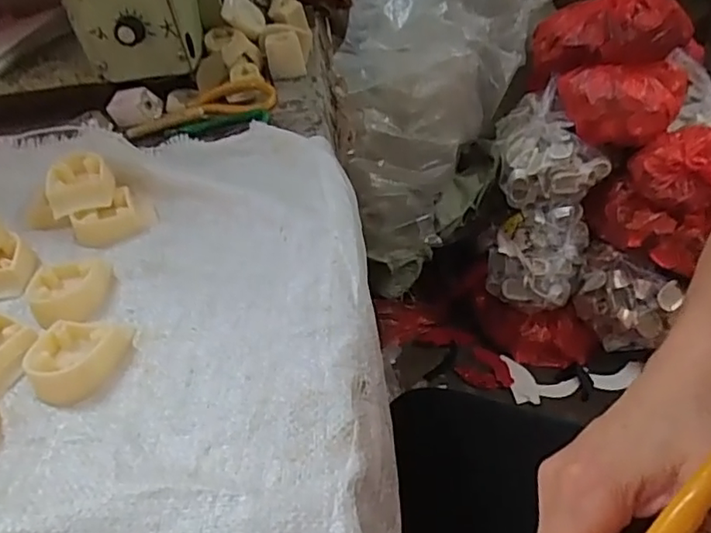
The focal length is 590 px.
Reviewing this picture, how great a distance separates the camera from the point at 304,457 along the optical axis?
1.023ft

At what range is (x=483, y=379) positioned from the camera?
118.5cm

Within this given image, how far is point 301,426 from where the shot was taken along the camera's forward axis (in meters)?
0.326

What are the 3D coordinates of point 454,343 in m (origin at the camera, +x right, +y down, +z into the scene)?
(0.212, 0.165, 1.256)

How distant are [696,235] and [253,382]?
3.071 feet

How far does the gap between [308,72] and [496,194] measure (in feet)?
2.057

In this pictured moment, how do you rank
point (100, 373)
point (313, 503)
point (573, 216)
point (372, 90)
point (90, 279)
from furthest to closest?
point (573, 216)
point (372, 90)
point (90, 279)
point (100, 373)
point (313, 503)

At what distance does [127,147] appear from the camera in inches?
21.54

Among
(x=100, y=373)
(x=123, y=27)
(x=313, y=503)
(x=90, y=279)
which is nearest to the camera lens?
(x=313, y=503)

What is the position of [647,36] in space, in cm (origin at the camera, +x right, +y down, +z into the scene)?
(53.3, -42.0, 106.5)

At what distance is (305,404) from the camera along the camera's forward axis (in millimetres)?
336

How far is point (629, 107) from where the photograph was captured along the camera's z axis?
105.1 centimetres

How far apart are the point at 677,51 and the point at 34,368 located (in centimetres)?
118.2

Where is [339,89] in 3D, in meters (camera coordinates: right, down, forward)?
(-0.020, -0.229, 0.767)

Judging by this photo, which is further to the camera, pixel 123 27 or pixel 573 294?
pixel 573 294

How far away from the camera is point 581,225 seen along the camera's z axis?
3.794 feet

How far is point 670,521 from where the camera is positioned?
17.8 cm

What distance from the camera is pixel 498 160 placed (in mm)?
1161

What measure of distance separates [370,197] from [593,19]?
533 millimetres

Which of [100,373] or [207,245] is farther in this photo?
[207,245]

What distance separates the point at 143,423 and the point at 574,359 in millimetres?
1034

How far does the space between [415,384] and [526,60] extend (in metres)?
0.715

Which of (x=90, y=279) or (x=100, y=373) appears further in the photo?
(x=90, y=279)
